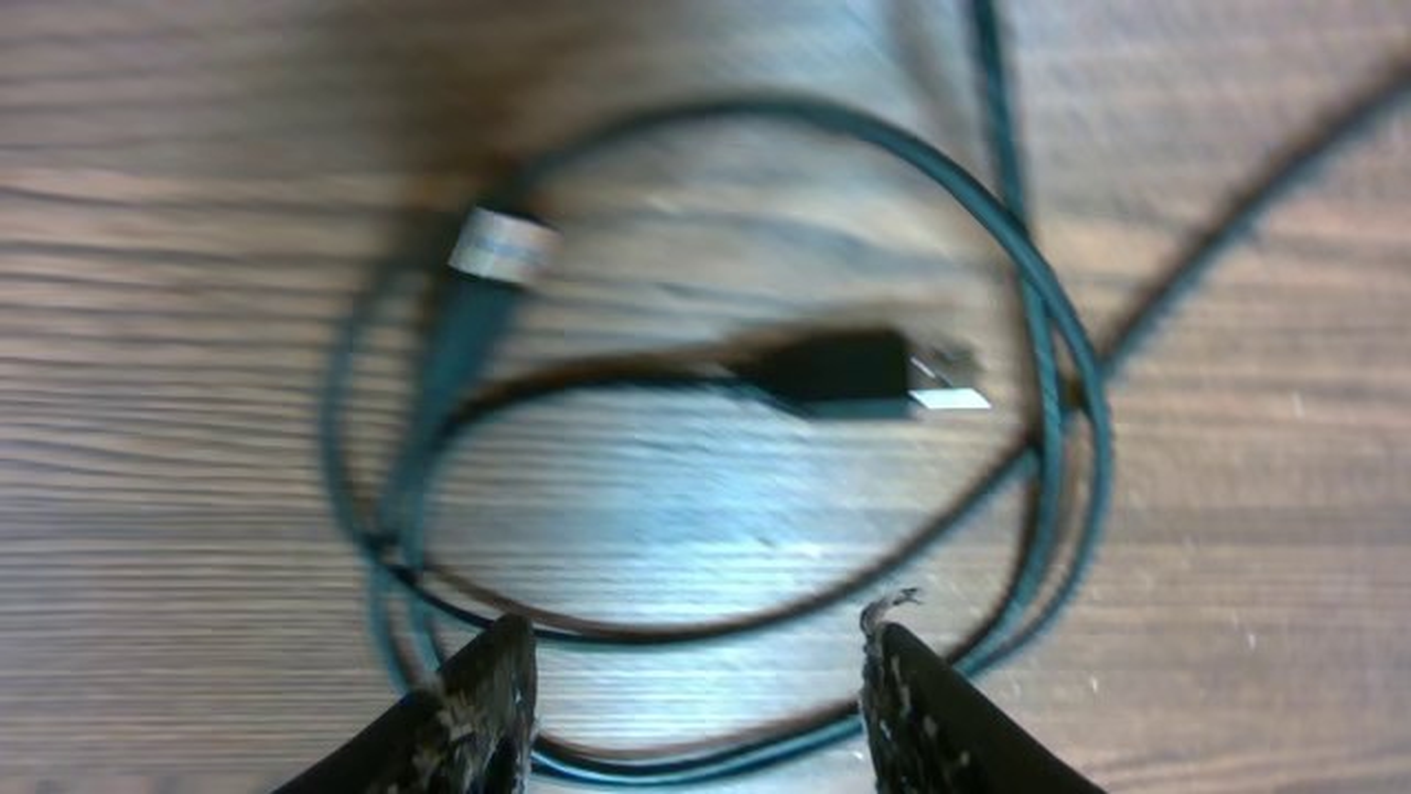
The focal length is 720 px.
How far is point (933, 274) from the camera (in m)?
0.14
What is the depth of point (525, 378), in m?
0.15
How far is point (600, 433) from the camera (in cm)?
15.3
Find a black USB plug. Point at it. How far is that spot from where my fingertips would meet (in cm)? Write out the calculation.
Where the fingertips would meet: at (700, 652), depth ≈ 9.5 cm
Black USB plug: at (845, 373), depth ≈ 14.8 cm
Ahead = object depth − fingertip depth = 14.8 − 9.5 = 5.3 cm
Right of the fingertips ≈ 2.9 cm
Down from the fingertips ≈ -3.9 cm
Total distance = √(ahead² + right² + down²) = √(5.3² + 2.9² + (-3.9)²) = 7.2 cm
